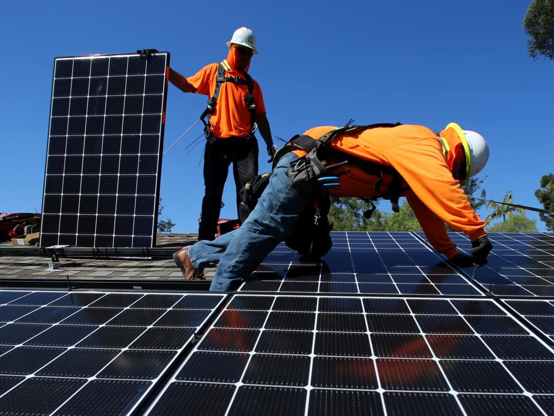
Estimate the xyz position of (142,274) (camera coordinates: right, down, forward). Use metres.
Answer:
(-1.57, 0.78, 4.94)

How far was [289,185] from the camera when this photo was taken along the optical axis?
10.1ft

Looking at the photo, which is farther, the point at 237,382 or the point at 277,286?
the point at 277,286

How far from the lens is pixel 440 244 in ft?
12.3

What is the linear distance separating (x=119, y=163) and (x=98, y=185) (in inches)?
17.8

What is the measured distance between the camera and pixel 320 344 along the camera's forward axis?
1843mm

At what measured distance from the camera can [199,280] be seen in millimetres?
3119

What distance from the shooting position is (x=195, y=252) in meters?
3.59

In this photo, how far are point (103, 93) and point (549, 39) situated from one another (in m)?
18.9

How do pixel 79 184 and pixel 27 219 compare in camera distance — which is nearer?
pixel 79 184

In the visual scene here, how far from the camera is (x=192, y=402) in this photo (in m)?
1.41

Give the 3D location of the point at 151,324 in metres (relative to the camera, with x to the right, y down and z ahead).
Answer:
(-0.63, 0.58, 2.11)

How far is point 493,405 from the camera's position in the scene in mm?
1374

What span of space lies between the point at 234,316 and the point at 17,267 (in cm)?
474

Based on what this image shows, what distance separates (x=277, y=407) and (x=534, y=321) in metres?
1.48

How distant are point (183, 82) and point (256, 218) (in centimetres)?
328

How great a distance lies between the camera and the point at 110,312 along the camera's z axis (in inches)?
90.9

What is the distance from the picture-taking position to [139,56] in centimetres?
633

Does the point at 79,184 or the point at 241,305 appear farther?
the point at 79,184

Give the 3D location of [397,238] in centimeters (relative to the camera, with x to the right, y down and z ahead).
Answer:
(151, 38, 526)

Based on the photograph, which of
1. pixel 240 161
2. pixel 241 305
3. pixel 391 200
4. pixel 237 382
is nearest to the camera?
pixel 237 382

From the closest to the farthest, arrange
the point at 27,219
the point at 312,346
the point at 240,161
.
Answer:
the point at 312,346, the point at 240,161, the point at 27,219

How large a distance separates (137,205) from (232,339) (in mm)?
4373
